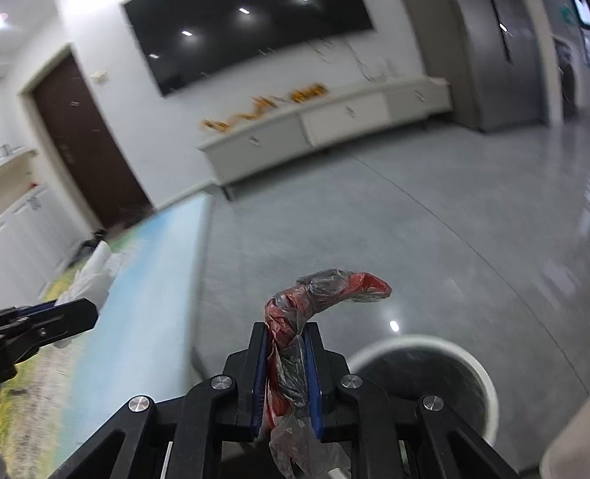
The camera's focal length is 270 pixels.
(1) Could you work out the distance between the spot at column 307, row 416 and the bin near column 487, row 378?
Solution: 1.1 ft.
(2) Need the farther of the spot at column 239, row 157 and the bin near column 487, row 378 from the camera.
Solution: The spot at column 239, row 157.
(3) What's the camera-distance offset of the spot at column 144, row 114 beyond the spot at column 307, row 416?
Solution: 4.8 ft.
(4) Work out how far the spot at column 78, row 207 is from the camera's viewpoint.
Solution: 7.0 ft.
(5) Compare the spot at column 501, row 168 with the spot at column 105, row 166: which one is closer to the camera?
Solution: The spot at column 501, row 168.
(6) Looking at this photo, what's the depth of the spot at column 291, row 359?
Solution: 0.3 ft.
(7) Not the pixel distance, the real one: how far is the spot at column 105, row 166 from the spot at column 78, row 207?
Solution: 1.7 ft.
